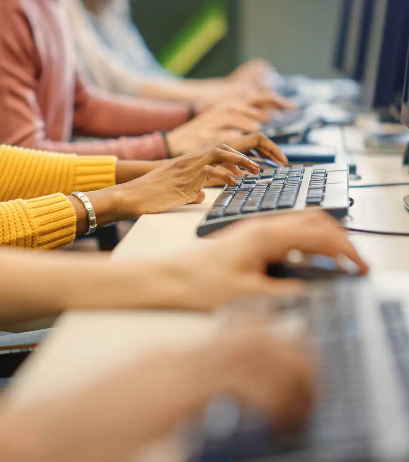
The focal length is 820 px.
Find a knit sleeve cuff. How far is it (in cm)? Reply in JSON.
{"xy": [52, 221], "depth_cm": 99.0}
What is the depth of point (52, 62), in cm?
146.5
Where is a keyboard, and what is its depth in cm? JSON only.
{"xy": [281, 194], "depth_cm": 95.4}
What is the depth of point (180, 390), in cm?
61.4
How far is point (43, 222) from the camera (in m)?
0.98
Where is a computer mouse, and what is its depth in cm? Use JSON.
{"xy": [309, 270], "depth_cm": 75.9}
